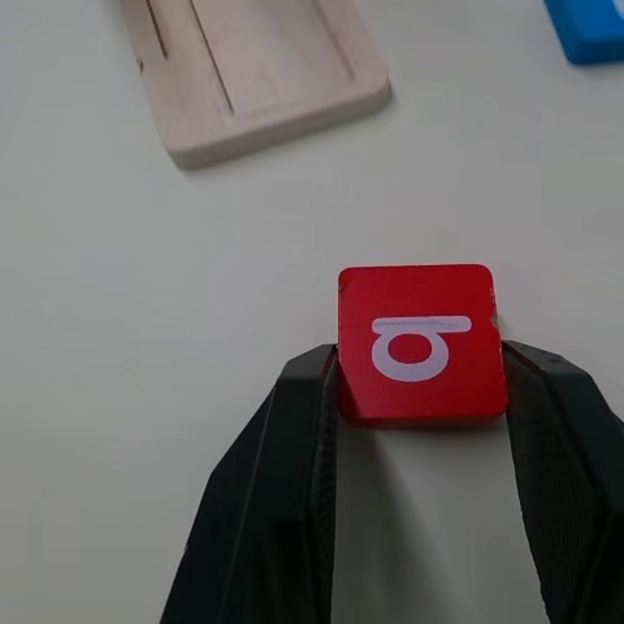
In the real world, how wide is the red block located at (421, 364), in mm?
about 30 millimeters
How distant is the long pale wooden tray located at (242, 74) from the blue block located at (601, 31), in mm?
about 101 millimeters
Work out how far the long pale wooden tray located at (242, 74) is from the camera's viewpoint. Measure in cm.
about 14.0 centimeters
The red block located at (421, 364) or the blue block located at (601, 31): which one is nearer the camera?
the red block
